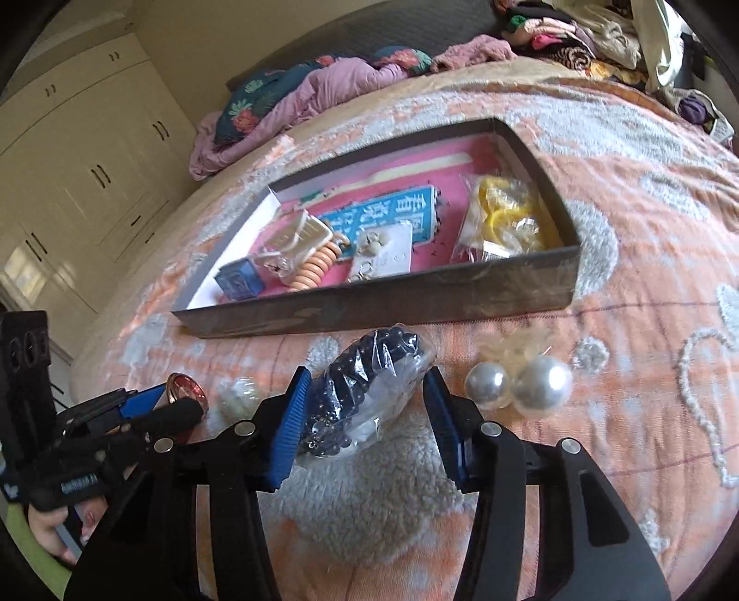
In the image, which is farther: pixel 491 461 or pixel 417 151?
pixel 417 151

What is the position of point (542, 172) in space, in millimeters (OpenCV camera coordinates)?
(106, -79, 134)

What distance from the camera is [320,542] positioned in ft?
0.321

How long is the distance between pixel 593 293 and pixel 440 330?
0.290 feet

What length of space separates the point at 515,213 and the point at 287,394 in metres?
0.139

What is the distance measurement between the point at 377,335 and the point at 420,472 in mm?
66

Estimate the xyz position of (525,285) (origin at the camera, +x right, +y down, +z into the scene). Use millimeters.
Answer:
(72, -8, 114)

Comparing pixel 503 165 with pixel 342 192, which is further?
pixel 342 192

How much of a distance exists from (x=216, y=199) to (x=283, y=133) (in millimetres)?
770

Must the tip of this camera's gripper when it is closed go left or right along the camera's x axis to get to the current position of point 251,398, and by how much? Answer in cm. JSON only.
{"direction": "left", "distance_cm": 6.6}

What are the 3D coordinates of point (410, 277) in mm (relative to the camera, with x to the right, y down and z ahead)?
(19, -12, 124)

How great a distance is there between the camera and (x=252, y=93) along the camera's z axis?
3.663 ft

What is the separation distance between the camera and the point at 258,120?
3.919 ft

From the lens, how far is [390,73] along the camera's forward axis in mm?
1056

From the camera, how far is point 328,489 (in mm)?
117

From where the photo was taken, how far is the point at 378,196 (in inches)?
10.55

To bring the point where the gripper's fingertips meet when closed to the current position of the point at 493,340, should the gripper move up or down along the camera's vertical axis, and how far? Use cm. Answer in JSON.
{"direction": "up", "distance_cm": 1.9}

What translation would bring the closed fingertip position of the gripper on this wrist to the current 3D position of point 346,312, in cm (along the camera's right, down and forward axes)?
(-1.3, -3.2, 2.7)

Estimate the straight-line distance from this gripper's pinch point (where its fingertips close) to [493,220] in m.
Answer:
0.101

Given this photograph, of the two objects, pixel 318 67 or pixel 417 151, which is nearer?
pixel 417 151

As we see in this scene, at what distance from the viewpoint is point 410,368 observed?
0.100 metres

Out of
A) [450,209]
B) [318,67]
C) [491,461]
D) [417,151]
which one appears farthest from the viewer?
[318,67]

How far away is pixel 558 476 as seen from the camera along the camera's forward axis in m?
0.053

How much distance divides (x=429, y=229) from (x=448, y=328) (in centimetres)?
8.6

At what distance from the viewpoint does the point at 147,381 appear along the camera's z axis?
241mm

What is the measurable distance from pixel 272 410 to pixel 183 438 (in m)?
0.141

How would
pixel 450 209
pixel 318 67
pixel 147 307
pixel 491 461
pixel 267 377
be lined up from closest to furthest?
pixel 491 461, pixel 267 377, pixel 450 209, pixel 147 307, pixel 318 67
